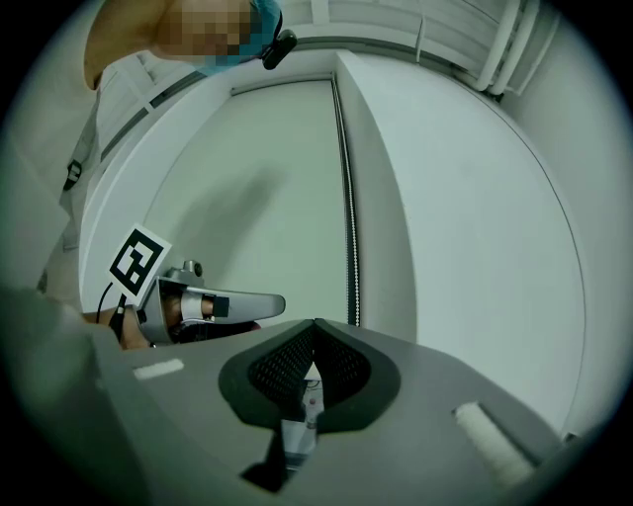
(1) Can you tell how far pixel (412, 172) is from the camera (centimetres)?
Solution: 13.7
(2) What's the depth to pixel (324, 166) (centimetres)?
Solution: 42.4
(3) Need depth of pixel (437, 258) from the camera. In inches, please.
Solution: 4.3
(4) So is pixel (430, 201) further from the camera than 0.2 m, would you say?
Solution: no
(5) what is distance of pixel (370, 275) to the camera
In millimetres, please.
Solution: 277
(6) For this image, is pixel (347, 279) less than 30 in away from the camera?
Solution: yes
